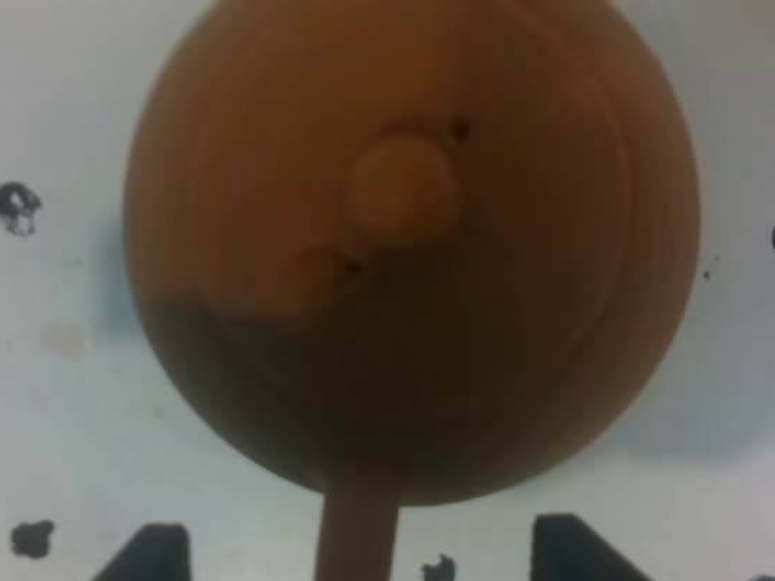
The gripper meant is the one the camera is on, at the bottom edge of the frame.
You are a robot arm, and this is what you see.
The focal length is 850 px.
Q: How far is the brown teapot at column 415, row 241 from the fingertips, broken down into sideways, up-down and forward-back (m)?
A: right 0.01 meters, up 0.05 meters, forward 0.00 meters
